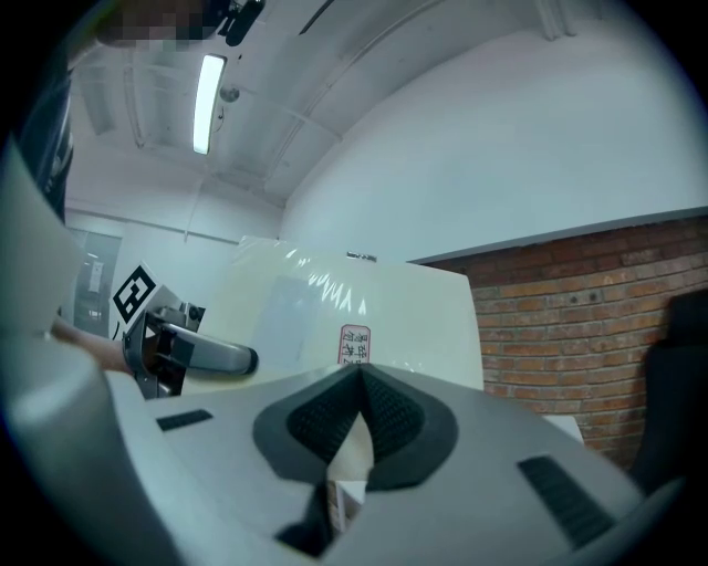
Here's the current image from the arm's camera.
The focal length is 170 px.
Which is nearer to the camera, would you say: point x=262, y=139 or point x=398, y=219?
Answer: Point x=398, y=219
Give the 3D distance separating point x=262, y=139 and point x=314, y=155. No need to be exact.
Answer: 0.8 m
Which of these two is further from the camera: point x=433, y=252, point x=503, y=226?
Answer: Point x=433, y=252
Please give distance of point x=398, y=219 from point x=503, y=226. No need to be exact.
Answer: 0.5 m
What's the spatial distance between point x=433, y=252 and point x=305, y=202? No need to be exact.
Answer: 1.9 m
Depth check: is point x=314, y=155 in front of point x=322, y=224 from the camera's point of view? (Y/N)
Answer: N
